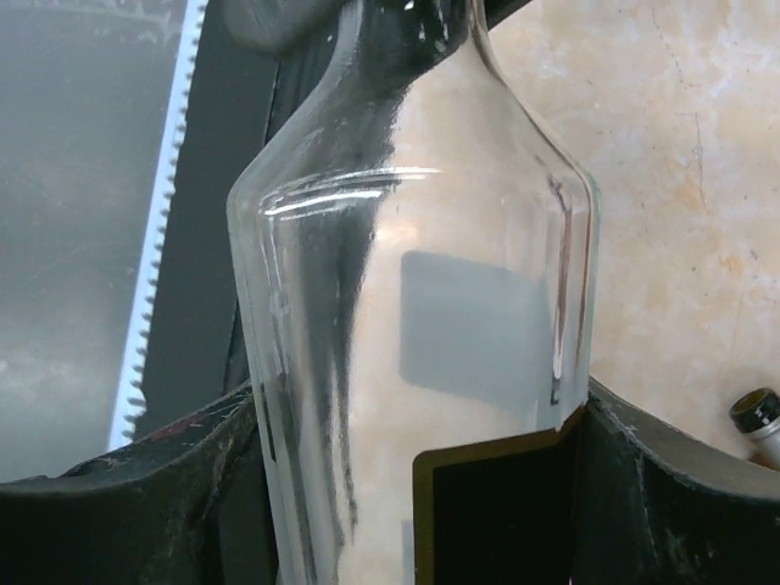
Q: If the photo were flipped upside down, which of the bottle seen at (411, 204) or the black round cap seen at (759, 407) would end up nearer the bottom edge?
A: The bottle.
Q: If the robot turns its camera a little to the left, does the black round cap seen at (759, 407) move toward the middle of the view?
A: No.
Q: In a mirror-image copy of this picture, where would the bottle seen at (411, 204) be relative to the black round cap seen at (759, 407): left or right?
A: Right.
